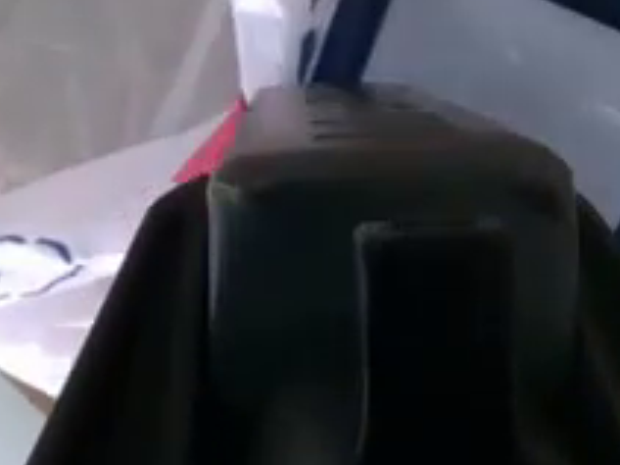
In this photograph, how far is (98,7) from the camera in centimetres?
32.4

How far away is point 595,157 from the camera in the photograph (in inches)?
6.72

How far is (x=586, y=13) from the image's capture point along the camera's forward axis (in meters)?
0.170

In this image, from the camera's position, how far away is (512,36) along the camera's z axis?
0.178 meters

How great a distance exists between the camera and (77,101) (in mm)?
326

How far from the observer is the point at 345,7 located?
0.197 m

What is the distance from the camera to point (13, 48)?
0.347m

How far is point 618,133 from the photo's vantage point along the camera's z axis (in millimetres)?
168

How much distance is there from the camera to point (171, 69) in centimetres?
30.2
